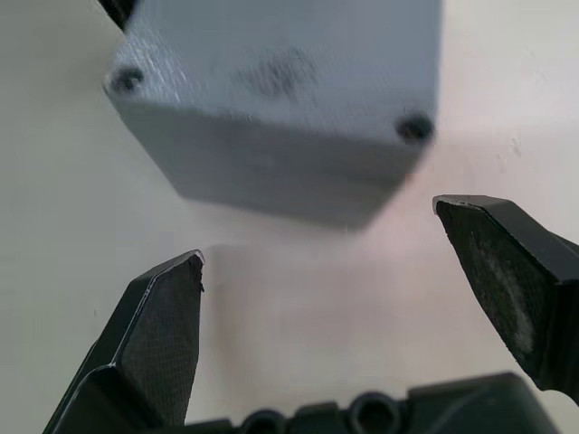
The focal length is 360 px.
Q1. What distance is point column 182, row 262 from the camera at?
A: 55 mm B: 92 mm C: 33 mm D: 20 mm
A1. B

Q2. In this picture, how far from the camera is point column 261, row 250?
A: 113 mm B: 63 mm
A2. A

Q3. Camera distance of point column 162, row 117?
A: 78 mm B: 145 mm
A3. A

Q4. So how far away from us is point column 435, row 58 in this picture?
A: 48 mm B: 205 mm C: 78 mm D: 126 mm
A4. C

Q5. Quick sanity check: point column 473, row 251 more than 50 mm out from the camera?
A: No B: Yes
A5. B

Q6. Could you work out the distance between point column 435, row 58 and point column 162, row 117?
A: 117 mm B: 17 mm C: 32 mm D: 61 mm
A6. D

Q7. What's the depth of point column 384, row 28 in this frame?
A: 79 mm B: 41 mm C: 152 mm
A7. A

